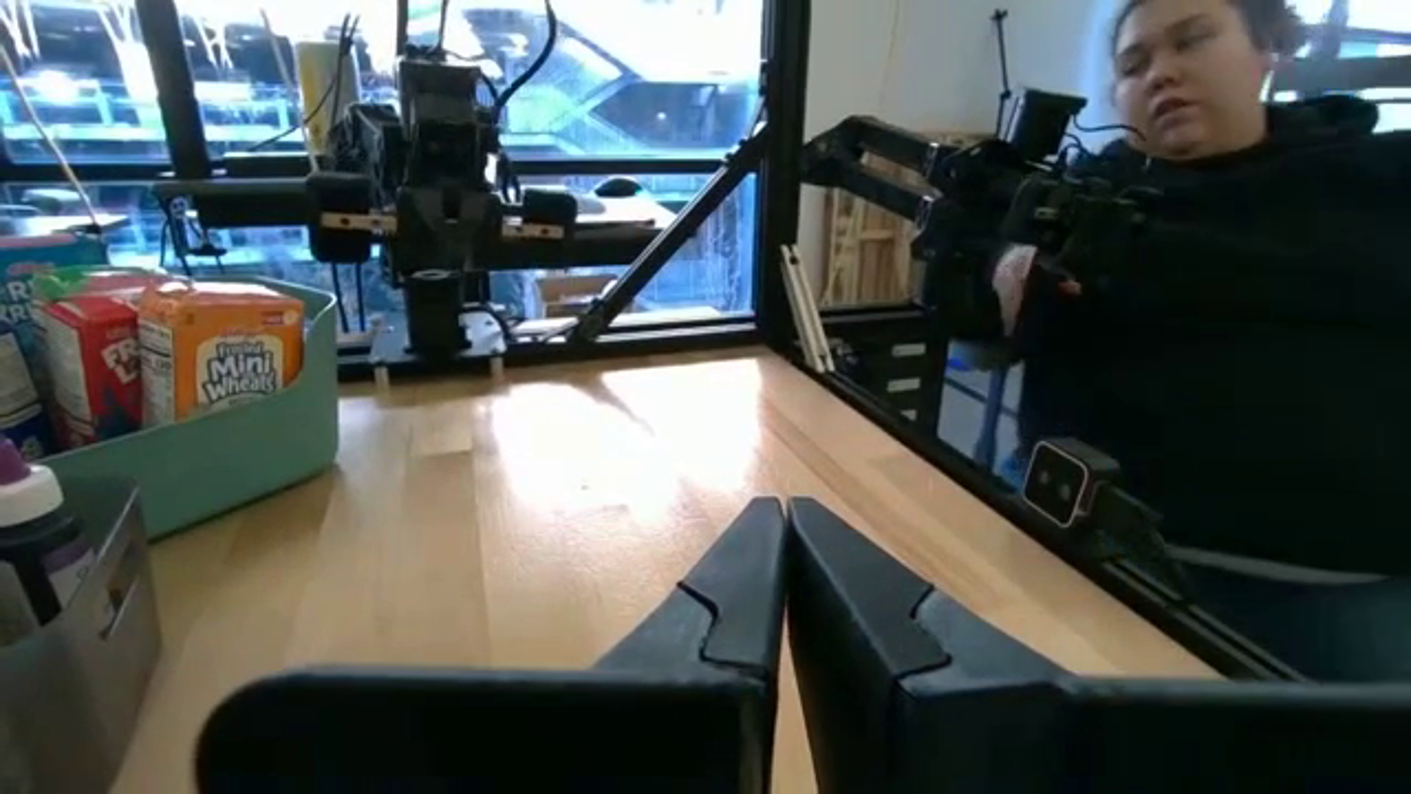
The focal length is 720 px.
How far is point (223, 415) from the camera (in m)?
0.429
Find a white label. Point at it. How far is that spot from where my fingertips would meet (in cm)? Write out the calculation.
Where the fingertips would meet: pixel (778, 529), depth ≈ 11.0 cm
White label: pixel (155, 334), depth ≈ 40.7 cm
Ahead = object depth - fingertip depth = 40.7 - 11.0 = 29.7 cm
Right of the fingertips ≈ -33.1 cm
Down from the fingertips ≈ -6.0 cm
Total distance = √(ahead² + right² + down²) = √(29.7² + (-33.1)² + (-6.0)²) = 44.9 cm
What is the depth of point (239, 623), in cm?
35.6
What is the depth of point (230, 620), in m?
0.357
